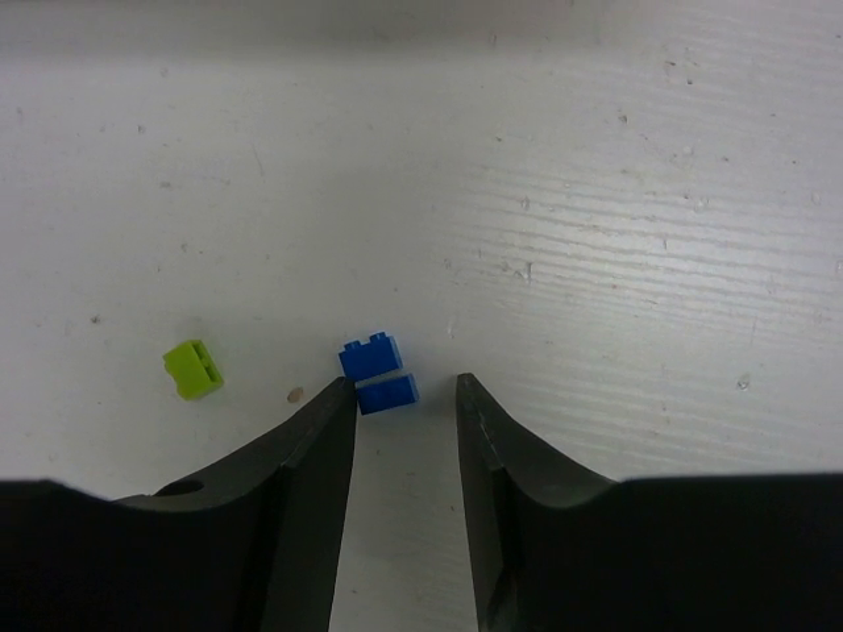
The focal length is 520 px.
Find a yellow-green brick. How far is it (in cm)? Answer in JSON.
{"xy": [195, 366], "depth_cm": 15.5}
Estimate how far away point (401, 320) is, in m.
0.156
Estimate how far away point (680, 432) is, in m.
0.147
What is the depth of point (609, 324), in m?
0.149
